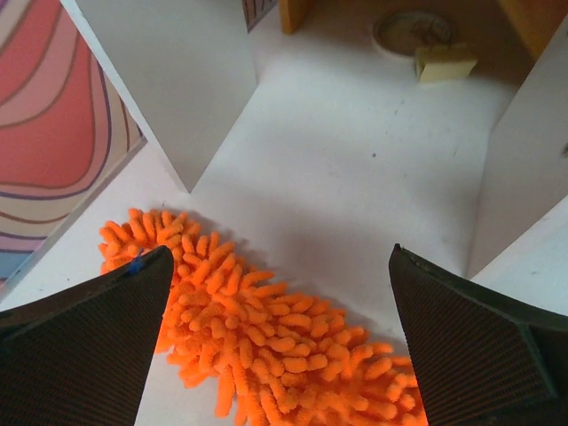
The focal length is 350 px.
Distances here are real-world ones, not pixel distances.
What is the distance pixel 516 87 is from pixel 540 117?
0.168m

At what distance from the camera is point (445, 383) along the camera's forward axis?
0.319ft

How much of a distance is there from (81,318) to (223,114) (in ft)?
0.870

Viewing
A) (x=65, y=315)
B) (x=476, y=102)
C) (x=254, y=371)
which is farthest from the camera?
(x=476, y=102)

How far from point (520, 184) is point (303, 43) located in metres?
0.290

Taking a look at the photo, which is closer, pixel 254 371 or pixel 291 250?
pixel 254 371

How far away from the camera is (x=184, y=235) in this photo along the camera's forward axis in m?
0.254

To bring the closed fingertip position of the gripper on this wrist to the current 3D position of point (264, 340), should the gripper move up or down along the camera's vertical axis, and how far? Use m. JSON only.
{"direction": "down", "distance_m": 0.056}

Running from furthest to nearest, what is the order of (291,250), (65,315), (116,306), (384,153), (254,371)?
(384,153), (291,250), (254,371), (116,306), (65,315)

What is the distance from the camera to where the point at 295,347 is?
0.651 feet

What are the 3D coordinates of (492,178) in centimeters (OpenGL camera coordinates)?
(15.9, 2.6, -26.4)

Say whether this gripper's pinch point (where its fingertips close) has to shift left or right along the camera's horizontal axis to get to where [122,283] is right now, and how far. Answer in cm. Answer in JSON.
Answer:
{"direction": "left", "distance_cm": 4.7}

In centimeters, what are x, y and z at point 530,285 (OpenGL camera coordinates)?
(17.4, -5.1, -24.4)

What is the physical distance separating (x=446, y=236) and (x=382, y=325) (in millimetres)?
88

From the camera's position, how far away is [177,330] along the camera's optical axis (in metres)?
0.211

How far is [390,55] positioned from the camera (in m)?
0.377

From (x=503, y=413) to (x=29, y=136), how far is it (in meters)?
0.362

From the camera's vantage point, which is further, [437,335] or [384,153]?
[384,153]

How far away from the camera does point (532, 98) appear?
230mm

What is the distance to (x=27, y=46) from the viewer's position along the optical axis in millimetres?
269

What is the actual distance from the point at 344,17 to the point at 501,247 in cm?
34.2

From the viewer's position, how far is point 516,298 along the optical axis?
0.240m

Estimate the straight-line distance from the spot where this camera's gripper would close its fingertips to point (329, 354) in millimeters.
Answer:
84

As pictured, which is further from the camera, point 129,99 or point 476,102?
point 476,102

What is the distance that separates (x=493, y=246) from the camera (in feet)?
0.708

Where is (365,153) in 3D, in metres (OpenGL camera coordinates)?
(0.073, 0.054, -0.314)

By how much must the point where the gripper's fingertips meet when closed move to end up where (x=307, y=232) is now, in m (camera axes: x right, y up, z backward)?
(0.020, 0.002, -0.130)
